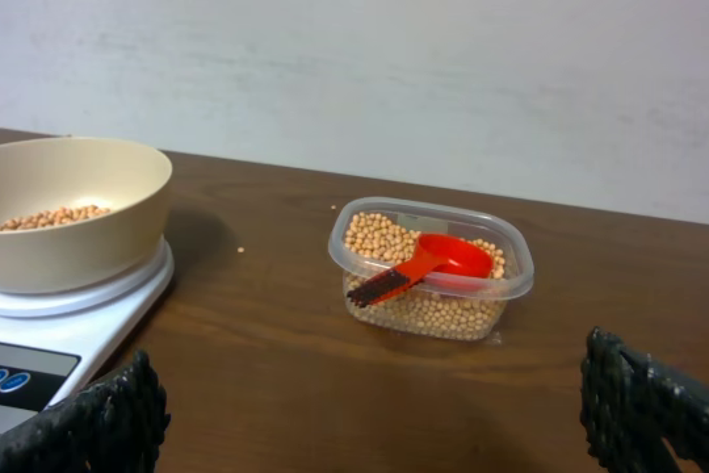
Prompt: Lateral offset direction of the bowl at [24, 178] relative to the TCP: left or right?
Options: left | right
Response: left

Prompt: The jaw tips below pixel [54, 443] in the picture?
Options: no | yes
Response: no

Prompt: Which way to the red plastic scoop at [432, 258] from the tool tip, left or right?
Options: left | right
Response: right

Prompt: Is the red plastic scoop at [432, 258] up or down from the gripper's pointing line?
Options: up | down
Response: down

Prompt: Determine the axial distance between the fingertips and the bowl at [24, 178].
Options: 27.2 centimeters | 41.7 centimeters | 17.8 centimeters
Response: 27.2 centimeters

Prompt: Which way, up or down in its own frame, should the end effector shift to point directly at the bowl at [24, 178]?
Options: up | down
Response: down

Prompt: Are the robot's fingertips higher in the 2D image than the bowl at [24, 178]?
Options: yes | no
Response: no

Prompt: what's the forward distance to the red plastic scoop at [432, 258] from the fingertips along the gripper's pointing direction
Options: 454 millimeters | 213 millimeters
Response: 213 millimeters

